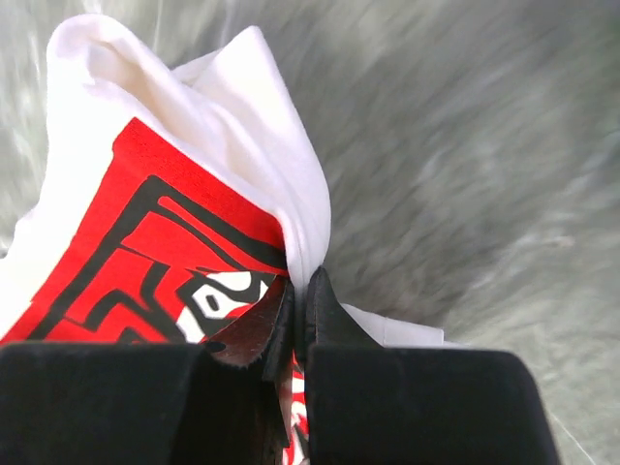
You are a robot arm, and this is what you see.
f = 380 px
| camera-to-surface at [548, 359] distance | 23.3cm |
| the surface at [325, 18] to the surface at [548, 359] dist | 23.2cm |
| the surface at [429, 106]/the surface at [169, 196] farther from lens | the surface at [429, 106] |
| estimated depth of the surface at [576, 219] | 19.3cm |
